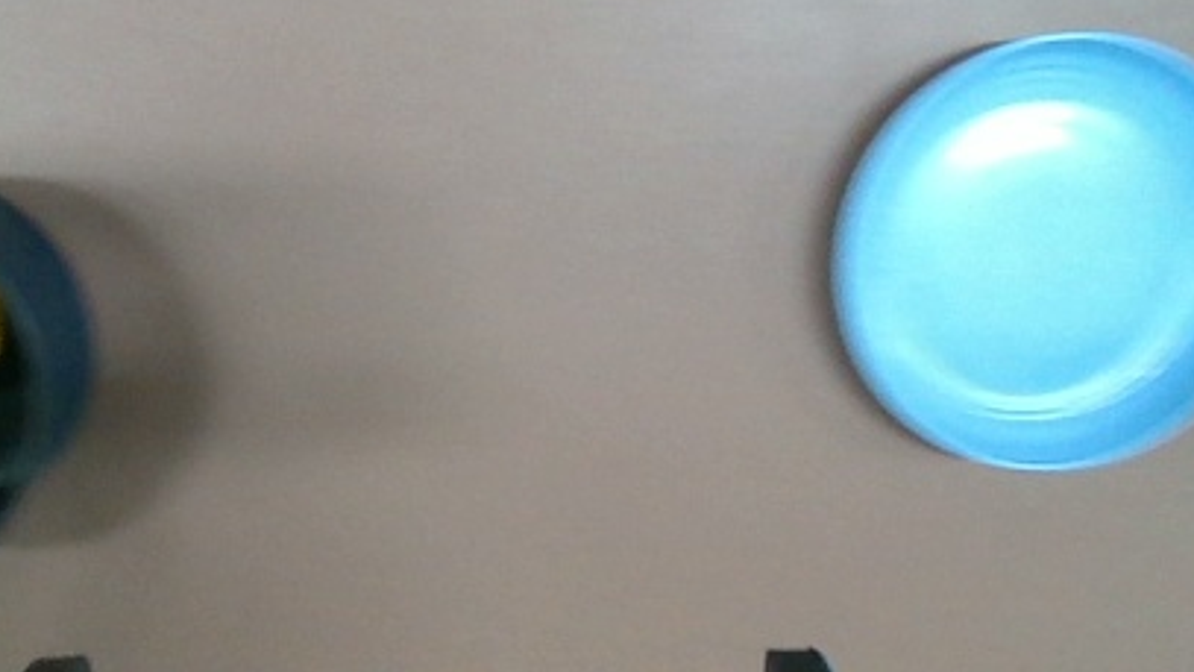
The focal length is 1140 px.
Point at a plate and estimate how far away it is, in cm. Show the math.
Pixel: (1063, 253)
Opposite edges: (1061, 33), (1061, 468)
Apparent size = 468 - 33 = 435 px
Actual size ≈ 19.6 cm
Depth = focal length * actual size / apparent size = 1140 * 19.6 / 435 = 51.4 cm
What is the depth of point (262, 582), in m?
0.541
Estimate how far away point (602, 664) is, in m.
0.551
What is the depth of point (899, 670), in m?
0.555
